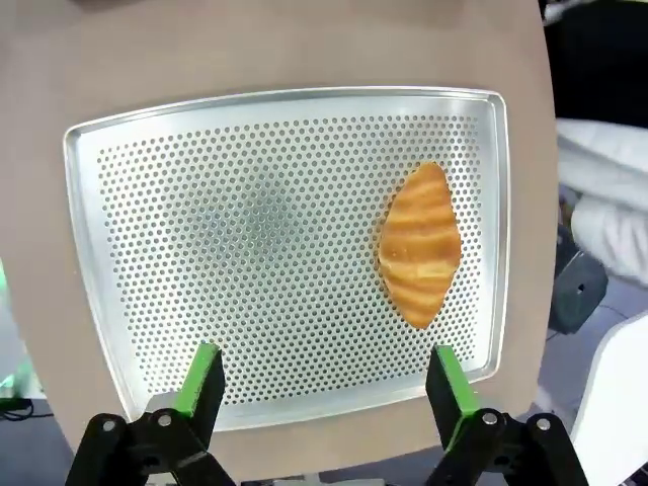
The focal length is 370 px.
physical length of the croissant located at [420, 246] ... 144 mm
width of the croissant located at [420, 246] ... 71 mm
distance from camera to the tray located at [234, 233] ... 302 mm
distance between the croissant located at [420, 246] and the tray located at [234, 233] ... 154 mm
